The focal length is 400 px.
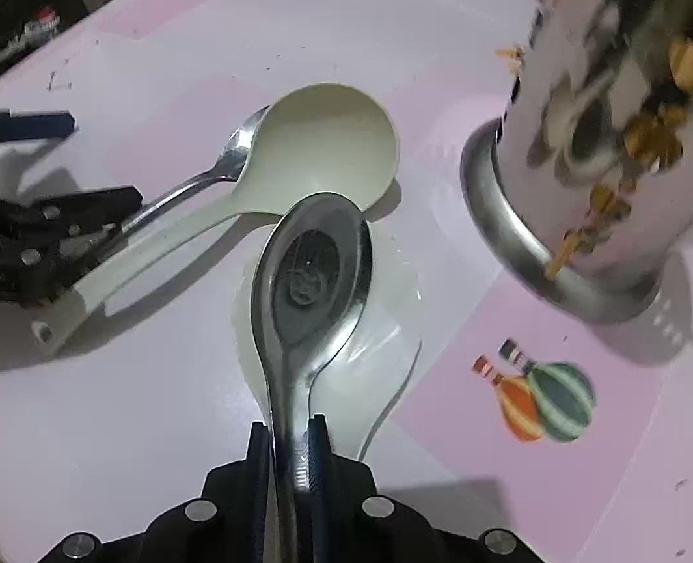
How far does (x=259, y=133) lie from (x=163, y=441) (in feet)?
0.42

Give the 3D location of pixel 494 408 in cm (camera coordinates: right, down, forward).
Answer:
(5.6, 4.4, 13.4)

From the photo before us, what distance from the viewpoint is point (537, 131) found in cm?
12.7

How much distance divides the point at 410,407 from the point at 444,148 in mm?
125

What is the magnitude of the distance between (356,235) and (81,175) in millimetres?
160

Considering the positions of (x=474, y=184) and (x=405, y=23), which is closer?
(x=474, y=184)

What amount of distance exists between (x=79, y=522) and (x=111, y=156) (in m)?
0.18

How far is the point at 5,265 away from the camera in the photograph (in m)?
0.10

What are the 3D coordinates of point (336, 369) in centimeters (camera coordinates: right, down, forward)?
(-0.3, 2.9, 12.9)

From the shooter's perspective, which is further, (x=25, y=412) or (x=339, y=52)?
(x=339, y=52)

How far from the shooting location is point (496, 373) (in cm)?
14.0

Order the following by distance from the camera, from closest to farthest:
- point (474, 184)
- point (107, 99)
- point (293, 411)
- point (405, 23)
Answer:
point (293, 411) → point (474, 184) → point (107, 99) → point (405, 23)

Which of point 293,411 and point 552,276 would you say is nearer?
point 293,411

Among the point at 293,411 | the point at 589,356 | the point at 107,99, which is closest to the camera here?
the point at 293,411

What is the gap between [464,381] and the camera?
0.14 meters

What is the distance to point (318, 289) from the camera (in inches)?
5.35

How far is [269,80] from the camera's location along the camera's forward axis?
211mm

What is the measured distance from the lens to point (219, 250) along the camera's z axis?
16.0cm

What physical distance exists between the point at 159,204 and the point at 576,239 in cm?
17.6

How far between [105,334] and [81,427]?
40 mm

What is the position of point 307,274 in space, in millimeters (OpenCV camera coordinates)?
(-13, -3, 138)

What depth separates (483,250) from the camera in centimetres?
16.3

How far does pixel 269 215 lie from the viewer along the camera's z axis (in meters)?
0.17
